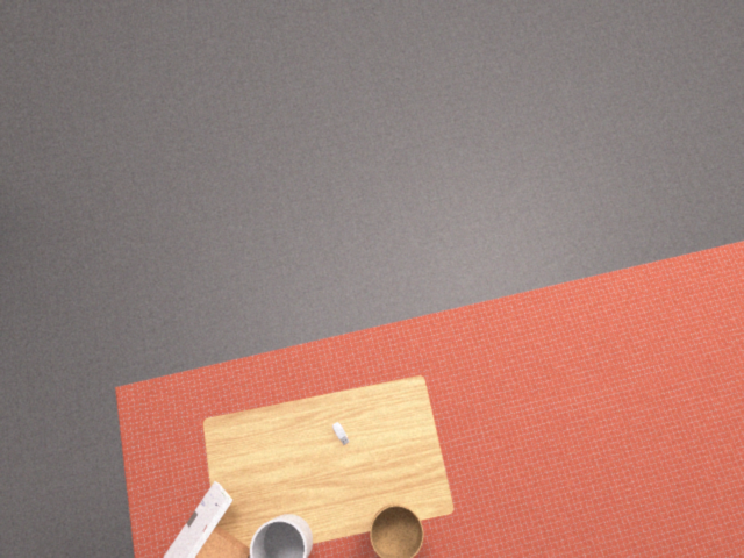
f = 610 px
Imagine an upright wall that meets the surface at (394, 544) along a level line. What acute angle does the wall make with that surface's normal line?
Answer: Around 0°
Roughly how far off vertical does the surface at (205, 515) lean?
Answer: Around 35°
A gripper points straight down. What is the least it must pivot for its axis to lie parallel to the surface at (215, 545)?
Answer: Around 90°
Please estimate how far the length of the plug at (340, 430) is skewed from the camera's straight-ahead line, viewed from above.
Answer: Around 34°
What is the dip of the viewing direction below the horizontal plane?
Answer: Around 72°
